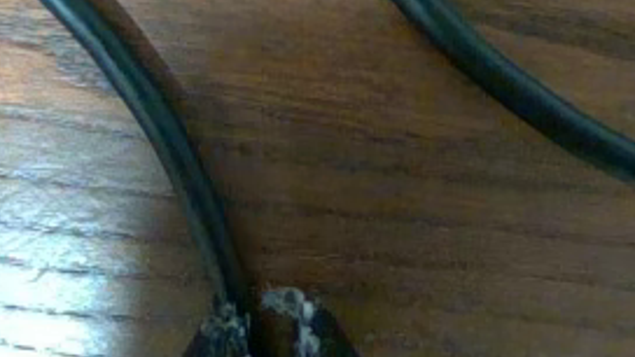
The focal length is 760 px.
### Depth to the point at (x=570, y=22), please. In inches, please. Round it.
About 4 inches from the camera.

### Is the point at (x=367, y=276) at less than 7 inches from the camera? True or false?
True.

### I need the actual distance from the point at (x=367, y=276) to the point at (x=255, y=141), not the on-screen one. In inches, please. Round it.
The distance is about 1 inch.

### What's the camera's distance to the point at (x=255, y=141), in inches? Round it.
It's roughly 4 inches from the lens.

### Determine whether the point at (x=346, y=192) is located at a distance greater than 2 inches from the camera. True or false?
True.

